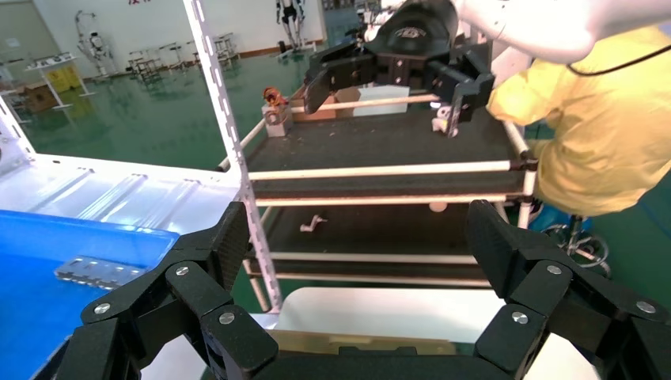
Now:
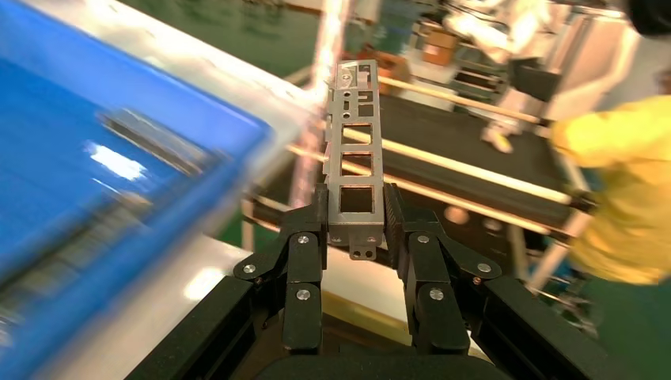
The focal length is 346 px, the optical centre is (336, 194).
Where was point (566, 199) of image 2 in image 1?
[511, 165]
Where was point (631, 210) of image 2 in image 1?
[582, 147]
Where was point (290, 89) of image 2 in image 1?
[214, 175]
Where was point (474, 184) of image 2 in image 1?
[427, 179]
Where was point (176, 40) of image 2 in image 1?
[112, 169]
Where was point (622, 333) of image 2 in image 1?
[639, 256]
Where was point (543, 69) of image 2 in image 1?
[472, 42]
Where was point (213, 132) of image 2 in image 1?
[142, 253]
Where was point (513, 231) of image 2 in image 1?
hidden
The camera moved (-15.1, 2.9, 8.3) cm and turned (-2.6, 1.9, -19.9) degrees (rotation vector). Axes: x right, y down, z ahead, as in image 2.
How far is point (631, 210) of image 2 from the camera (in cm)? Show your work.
Same point in image 1: (582, 147)
Lens distortion: small
Corrected for the turn = (582, 147) rotated by (2.6, -1.9, 19.9) degrees = (570, 216)
Disparity in x = 570 - 631 = -61 px
Pixels from centre = 570 - 336 = 234 px
Depth = (focal length * move right - pixels from centre * move ahead) / disparity = (346 * (-15.1) - 234 * 8.3) / (-61) = (-5224.6 - 1942.2) / (-61) = -7166.8 / (-61) = 117.5 cm
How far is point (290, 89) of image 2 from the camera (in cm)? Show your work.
Same point in image 1: (214, 175)
Lens distortion: small
Corrected for the turn = (214, 175) rotated by (2.6, -1.9, 19.9) degrees = (217, 116)
Disparity in x = 217 - 290 = -73 px
Pixels from centre = 217 - 336 = -119 px
Depth = (focal length * move right - pixels from centre * move ahead) / disparity = (346 * (-15.1) - (-119) * 8.3) / (-73) = (-5224.6 - (-987.7)) / (-73) = -4236.9 / (-73) = 58.0 cm
